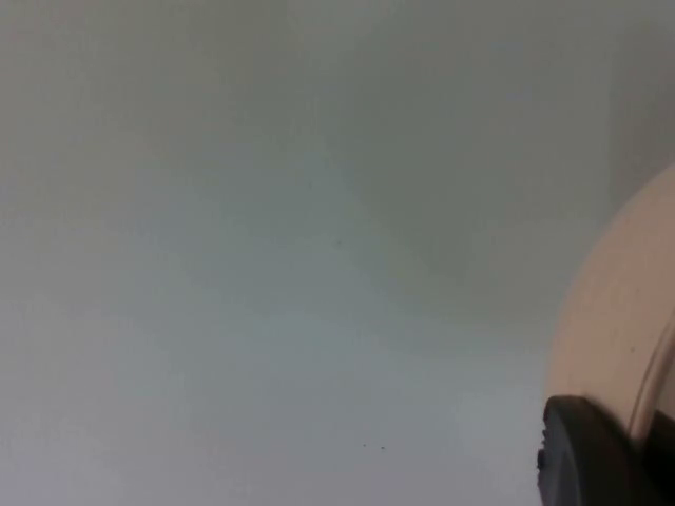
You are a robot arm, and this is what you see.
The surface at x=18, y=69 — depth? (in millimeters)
about 248 mm
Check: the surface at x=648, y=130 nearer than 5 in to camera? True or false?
false
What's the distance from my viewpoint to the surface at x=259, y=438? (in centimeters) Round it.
about 27 cm
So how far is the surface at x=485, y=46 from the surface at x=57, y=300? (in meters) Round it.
about 0.20 m
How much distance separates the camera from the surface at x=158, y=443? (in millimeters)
about 274 mm
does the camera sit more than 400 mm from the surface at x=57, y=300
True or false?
false
